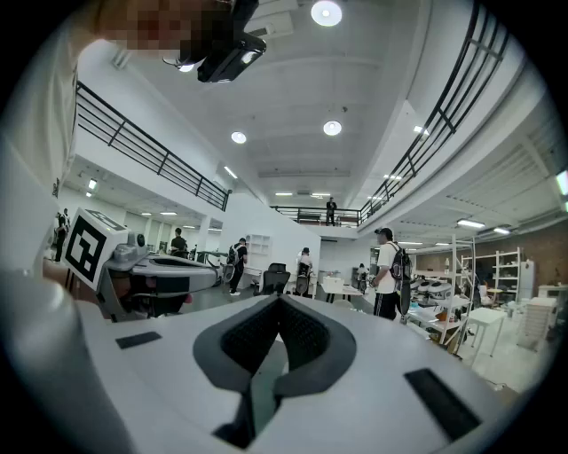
Given 30 feet, is the spot at pixel 370,137 nearer the camera than that? Write 1 for yes and 0 for no.
Answer:
1
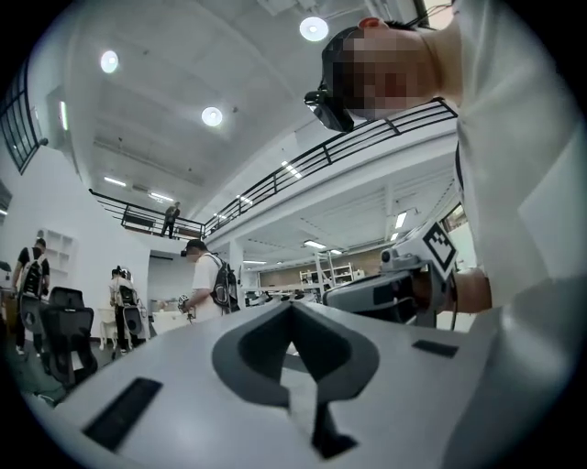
Given 10 feet, is the spot at pixel 305,197 nearer the camera than that? Write 1 for yes and 0 for no.
Answer:
1
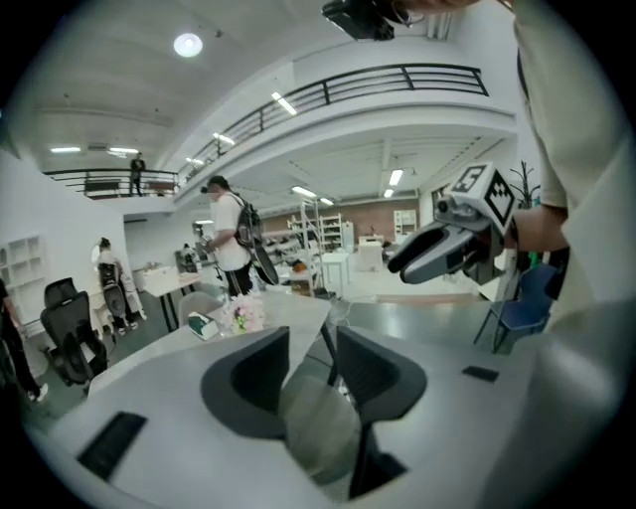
Given 20 feet, is the spot at pixel 394,159 nearer the camera than that? Write 1 for yes and 0 for no.
Answer:
1
